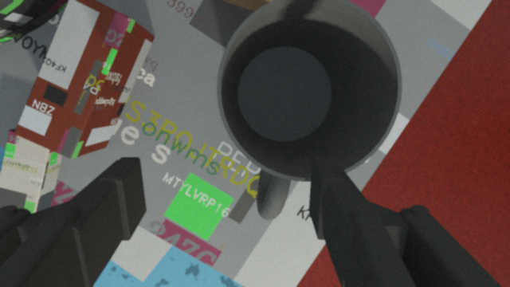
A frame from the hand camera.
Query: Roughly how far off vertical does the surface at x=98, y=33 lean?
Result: 90°
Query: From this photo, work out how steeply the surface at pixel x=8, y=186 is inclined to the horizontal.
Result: 0°
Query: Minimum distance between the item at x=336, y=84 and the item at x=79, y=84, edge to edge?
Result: 5.2 cm
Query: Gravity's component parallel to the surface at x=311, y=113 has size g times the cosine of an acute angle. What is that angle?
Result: 90°
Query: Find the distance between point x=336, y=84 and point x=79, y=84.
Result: 14.4 cm
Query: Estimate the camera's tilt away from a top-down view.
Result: 8°
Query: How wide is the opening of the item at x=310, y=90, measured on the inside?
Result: 7.4 cm
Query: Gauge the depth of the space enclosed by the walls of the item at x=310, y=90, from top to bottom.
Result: 7.7 cm
